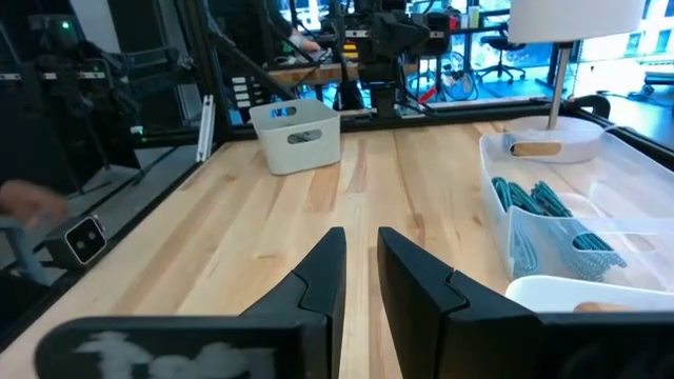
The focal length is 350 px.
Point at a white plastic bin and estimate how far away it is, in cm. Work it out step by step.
Location: (312, 131)
Edges: (260, 142), (339, 125)
Apparent size = √((339 - 260)² + (142 - 125)²) = 81 px
True size ≈ 13.1 cm
Distance from the camera = focal length × true size / apparent size = 350 × 13.1 / 81 = 56.6 cm
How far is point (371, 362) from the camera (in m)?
0.251
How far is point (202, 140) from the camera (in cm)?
70.8
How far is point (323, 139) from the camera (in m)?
0.566
